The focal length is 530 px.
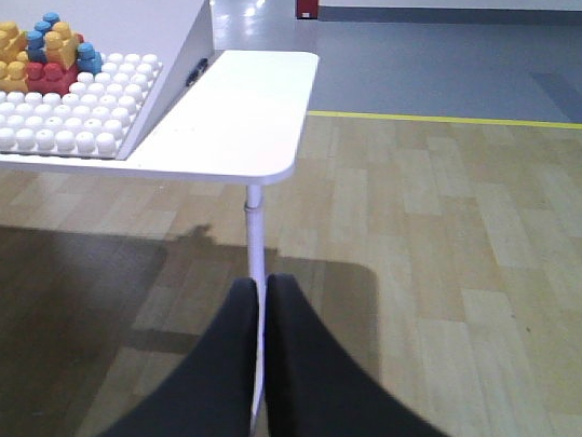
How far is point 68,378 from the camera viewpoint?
1238 mm

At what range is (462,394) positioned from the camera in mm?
1228

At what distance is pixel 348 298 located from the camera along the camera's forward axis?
1.48 meters

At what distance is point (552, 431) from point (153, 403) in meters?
1.28

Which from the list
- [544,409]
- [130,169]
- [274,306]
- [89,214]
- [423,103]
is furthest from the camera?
[423,103]

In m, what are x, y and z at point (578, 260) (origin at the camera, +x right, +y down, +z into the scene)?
(0.839, 0.120, 1.636)

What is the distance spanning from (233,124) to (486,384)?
0.84 meters

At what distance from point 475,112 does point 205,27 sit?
72.48 inches

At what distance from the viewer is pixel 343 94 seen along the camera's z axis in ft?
9.16

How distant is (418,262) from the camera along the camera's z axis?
1.61 m

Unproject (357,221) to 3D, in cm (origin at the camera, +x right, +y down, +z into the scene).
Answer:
(22.1, 1.0, 178.7)

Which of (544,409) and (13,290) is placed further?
(13,290)

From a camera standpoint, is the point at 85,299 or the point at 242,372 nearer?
the point at 242,372

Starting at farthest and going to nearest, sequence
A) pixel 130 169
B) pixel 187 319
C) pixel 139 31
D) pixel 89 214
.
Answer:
pixel 89 214
pixel 187 319
pixel 139 31
pixel 130 169

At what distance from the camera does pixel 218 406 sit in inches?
2.79

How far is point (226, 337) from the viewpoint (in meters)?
0.09

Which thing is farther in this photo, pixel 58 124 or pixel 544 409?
pixel 544 409

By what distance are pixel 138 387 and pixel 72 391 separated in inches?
5.75

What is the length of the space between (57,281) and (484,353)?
1144mm

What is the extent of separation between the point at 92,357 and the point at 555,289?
4.029 ft

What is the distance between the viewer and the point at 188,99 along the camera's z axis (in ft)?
3.06

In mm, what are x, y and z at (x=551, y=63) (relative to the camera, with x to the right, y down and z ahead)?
(1559, -938, 3257)

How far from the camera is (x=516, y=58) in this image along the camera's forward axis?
10.928 ft
